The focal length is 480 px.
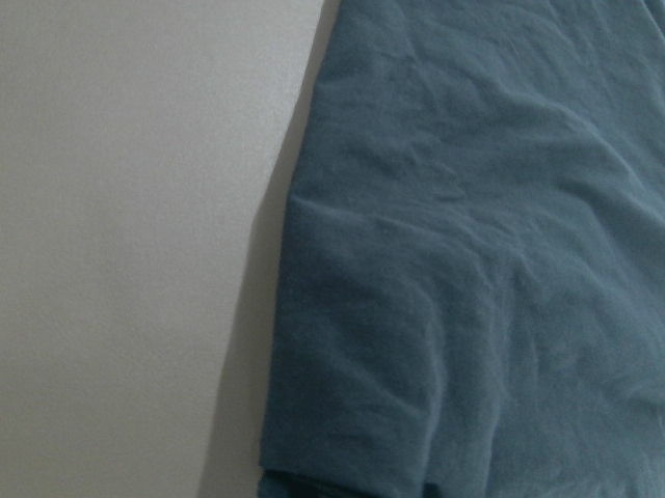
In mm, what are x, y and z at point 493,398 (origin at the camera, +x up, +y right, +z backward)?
(-64, 69, -210)

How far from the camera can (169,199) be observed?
156 mm

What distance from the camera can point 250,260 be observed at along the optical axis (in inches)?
6.61

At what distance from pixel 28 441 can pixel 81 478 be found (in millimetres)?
18

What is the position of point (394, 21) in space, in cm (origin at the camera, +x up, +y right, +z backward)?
(10.4, 2.8, -21.7)

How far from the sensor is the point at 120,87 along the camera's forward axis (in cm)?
15.2

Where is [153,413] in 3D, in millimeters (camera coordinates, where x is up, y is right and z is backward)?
(-48, -54, -144)

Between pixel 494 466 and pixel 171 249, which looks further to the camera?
pixel 494 466

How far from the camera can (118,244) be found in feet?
0.478

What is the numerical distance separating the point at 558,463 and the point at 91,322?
0.716 feet

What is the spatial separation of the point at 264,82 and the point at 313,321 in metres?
0.091

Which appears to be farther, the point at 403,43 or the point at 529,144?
the point at 529,144

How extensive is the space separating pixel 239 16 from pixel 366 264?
0.339 ft

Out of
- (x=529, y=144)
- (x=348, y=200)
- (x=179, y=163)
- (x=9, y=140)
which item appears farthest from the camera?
(x=529, y=144)

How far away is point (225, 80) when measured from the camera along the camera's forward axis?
0.172 metres

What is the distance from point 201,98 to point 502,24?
180 mm

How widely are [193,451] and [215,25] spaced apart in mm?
145

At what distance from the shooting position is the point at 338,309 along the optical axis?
0.577ft

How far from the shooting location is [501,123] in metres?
0.244

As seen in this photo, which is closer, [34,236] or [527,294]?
[34,236]

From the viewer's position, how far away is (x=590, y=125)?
0.284 meters

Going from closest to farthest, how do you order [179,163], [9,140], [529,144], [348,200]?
[9,140]
[179,163]
[348,200]
[529,144]

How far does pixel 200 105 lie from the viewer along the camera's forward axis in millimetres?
166
